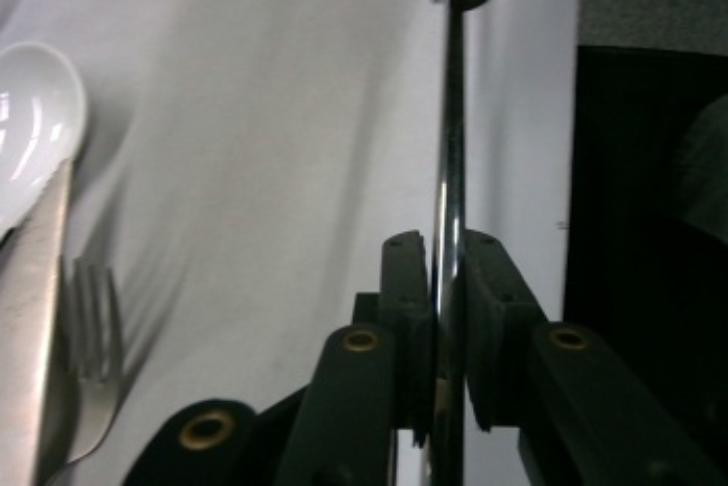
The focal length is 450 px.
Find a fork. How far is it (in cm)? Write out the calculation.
Location: (92, 322)
Opposite edges: (83, 457), (96, 266)
Size in the image = sqrt((96 - 83)^2 + (457 - 266)^2) = 191 px
True size: about 6.1 cm
Depth = focal length * true size / size in the image = 450 * 6.1 / 191 = 14.4 cm
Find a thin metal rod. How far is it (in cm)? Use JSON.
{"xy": [447, 284], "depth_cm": 9.0}
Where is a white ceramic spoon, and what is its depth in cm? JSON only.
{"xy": [28, 122], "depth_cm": 16.2}
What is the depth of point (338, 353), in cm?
6.8
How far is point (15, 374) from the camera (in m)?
0.13
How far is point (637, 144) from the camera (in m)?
0.24
